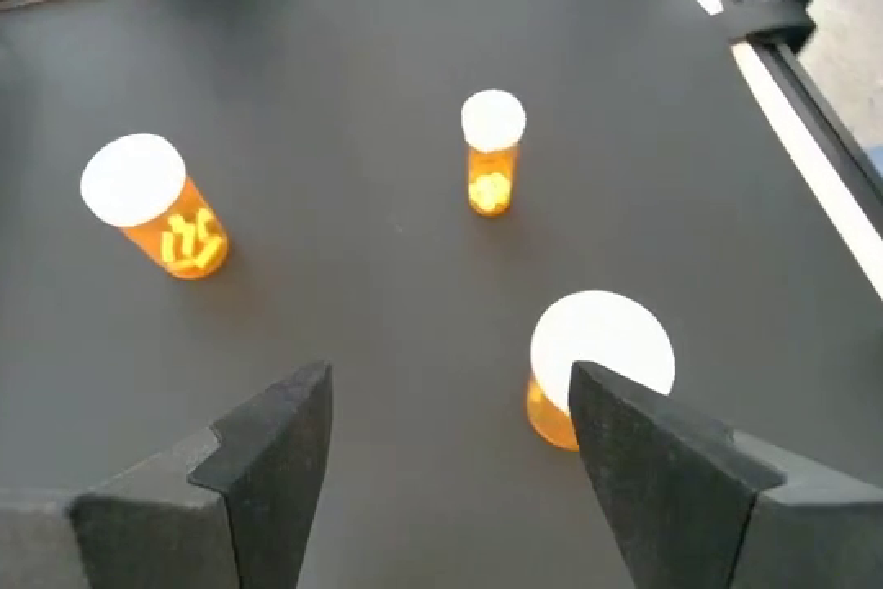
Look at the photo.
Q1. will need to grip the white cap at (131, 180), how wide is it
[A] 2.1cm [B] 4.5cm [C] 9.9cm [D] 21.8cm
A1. [B]

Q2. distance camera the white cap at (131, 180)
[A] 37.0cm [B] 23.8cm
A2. [B]

